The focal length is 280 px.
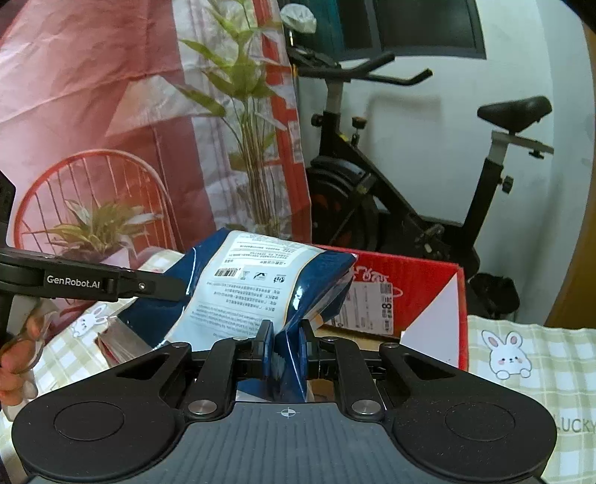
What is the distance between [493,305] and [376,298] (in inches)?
35.40

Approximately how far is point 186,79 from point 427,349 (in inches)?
28.84

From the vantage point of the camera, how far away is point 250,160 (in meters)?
0.781

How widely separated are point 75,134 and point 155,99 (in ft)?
0.677

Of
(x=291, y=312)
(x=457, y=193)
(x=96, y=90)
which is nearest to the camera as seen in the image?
(x=291, y=312)

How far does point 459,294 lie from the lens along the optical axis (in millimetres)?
216

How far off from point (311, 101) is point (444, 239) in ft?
2.463

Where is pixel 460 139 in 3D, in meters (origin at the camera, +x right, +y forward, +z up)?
(0.664, 0.830, 0.458)

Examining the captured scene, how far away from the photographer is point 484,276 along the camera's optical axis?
38.33 inches

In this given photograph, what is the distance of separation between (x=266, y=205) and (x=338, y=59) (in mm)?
905

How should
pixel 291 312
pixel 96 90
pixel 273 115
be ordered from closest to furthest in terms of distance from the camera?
pixel 291 312
pixel 96 90
pixel 273 115

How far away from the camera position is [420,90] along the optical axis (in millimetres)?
838

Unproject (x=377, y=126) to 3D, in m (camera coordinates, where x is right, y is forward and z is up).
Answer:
(0.391, 1.041, 0.570)

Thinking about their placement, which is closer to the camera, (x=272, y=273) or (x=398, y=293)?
(x=272, y=273)

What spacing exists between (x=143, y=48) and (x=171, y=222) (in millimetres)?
456

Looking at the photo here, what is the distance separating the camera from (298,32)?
1.052m

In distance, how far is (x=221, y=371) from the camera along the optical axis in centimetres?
7.1

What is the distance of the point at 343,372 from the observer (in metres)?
0.072

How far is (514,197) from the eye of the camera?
76.7cm

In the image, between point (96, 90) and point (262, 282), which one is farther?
point (96, 90)

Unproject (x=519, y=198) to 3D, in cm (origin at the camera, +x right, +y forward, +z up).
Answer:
(88.3, 75.5, 23.4)

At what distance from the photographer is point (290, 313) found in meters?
0.148

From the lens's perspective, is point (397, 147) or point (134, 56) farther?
point (397, 147)
